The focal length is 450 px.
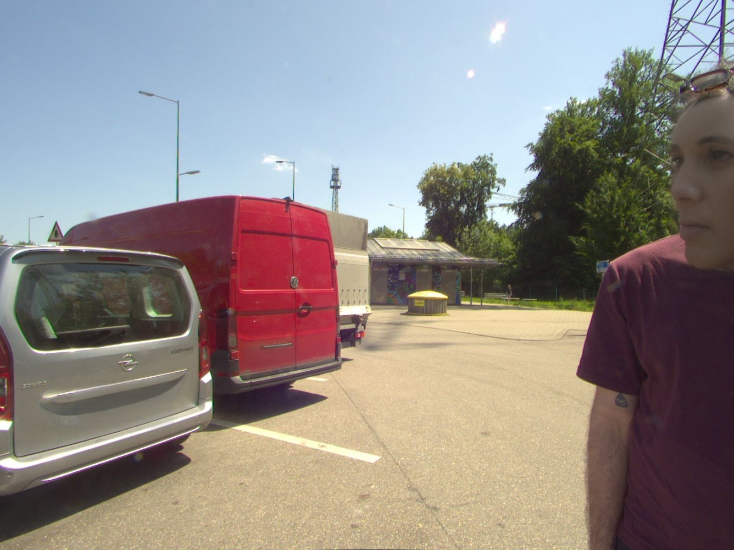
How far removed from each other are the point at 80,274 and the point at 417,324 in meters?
15.1

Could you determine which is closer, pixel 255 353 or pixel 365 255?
pixel 255 353

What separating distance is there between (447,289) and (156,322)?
90.7ft

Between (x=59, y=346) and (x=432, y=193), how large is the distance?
2422 inches

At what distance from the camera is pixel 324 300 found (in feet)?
19.6

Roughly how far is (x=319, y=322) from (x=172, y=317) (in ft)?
7.19

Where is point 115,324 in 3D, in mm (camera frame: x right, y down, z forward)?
(-1799, 338, 3229)

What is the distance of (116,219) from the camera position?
6599mm

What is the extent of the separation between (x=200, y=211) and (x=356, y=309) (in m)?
4.41

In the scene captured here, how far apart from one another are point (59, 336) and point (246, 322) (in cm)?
194

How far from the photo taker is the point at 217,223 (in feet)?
16.7

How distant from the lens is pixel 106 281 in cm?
329

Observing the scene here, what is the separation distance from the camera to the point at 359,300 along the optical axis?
9255 mm

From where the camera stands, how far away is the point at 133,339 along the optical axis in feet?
11.0

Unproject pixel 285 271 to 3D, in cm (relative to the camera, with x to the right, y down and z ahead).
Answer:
(-98, -5, 544)

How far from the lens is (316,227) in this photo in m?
5.97

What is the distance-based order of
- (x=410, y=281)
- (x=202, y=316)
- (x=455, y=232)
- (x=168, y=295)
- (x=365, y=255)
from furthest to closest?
(x=455, y=232)
(x=410, y=281)
(x=365, y=255)
(x=202, y=316)
(x=168, y=295)

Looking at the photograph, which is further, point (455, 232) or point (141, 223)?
point (455, 232)

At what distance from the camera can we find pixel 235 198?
5047 millimetres

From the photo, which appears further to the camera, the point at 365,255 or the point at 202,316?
the point at 365,255

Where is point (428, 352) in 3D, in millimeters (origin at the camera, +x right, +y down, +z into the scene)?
(1456, 1758, 10596)

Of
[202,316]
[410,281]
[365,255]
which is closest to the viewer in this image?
[202,316]

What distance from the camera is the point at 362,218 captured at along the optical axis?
31.3 ft
